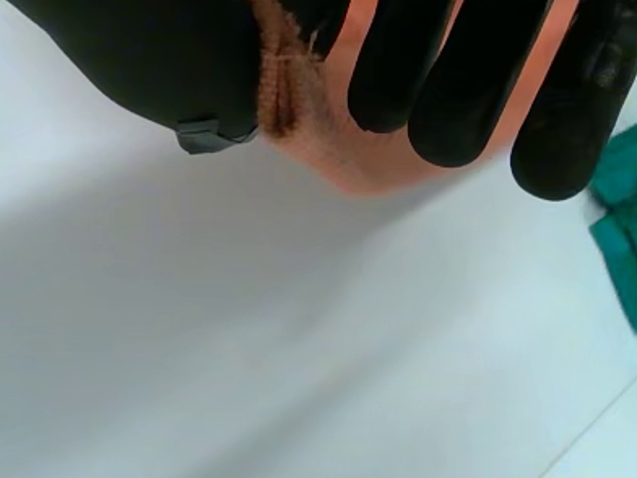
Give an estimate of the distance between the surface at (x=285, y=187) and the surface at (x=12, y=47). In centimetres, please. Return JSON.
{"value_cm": 11.7}
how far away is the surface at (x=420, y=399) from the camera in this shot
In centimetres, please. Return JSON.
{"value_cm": 28.7}
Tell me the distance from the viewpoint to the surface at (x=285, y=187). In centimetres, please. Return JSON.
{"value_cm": 27.6}
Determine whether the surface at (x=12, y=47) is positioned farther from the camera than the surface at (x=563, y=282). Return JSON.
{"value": false}
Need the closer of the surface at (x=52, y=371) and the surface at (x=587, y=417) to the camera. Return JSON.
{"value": "surface at (x=52, y=371)"}
